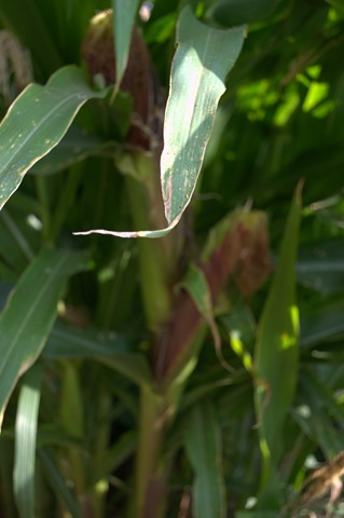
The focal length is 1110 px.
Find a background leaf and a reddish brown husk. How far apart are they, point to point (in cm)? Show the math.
Background leaf: at (278, 349), depth: about 137.8 cm
Reddish brown husk: at (218, 272), depth: about 134.8 cm
Offset across the image: about 12.2 cm
Depth offset = 137.8 - 134.8 = 3.0 cm
Distance = sqrt(offset across the image^2 + depth offset^2) = sqrt(12.2^2 + 3.0^2) = 12.6 cm
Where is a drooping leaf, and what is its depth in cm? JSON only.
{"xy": [190, 110], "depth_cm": 96.5}
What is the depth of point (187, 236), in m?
1.41
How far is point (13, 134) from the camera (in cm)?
102.6
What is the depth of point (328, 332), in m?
1.46
